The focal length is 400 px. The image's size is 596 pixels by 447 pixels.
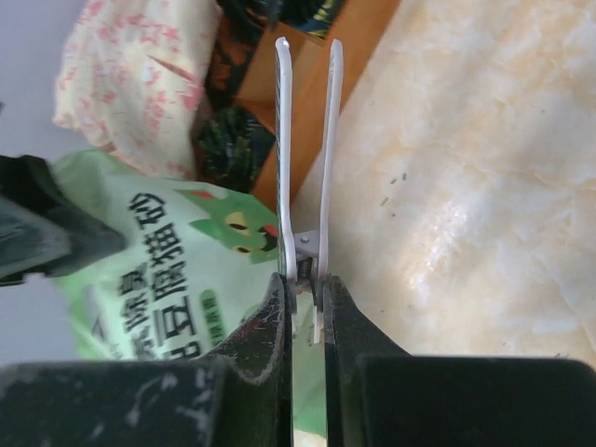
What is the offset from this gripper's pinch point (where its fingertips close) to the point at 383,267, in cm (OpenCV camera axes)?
(6.0, 1.3, 16.5)

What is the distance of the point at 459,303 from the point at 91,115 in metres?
0.44

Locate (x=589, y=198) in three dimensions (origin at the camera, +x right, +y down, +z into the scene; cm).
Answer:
(16.4, -1.4, 21.4)

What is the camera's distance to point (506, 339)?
0.24 meters

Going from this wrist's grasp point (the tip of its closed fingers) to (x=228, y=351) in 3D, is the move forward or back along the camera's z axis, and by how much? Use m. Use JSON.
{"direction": "back", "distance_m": 0.069}

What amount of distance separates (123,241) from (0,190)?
3.99 inches

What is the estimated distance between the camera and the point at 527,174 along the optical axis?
24.0 centimetres

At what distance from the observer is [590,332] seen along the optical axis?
20.7 centimetres

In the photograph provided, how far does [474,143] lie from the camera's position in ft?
0.88

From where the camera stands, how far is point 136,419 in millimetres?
31

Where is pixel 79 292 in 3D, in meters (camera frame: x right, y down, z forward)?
(-0.167, 0.053, 0.319)

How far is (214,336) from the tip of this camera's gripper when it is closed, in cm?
14.7

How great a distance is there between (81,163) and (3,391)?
371 millimetres

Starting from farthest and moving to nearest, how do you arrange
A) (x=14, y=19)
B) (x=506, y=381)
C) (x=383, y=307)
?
(x=14, y=19) > (x=383, y=307) > (x=506, y=381)

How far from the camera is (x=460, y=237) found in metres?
0.27

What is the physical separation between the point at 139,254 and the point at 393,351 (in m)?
0.26

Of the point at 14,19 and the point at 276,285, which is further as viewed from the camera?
the point at 14,19

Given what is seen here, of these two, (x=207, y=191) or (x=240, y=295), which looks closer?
(x=240, y=295)

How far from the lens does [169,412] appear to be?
3.2 cm

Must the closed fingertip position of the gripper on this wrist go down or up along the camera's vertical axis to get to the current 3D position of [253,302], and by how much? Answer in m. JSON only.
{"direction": "down", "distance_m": 0.034}

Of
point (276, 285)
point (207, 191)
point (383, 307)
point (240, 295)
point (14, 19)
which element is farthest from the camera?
point (14, 19)

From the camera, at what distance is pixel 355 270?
13.16 inches

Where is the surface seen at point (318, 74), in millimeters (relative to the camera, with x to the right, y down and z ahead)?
(18, -122, 329)

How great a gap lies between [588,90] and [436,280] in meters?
0.15

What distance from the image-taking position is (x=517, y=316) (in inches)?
9.31

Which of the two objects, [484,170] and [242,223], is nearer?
[484,170]

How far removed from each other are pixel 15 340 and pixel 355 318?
2.664 ft
